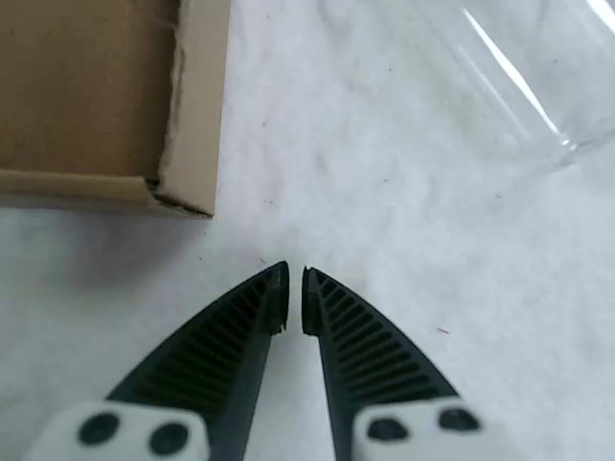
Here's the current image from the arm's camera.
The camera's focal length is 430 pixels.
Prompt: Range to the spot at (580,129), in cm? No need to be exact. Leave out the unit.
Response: 16

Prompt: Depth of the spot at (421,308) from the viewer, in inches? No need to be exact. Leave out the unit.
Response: 6

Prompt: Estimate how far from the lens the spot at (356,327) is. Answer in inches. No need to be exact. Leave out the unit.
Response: 4

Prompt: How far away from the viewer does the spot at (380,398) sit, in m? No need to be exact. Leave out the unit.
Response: 0.09

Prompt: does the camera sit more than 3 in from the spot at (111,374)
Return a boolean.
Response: True

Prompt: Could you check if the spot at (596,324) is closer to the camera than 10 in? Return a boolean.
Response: True

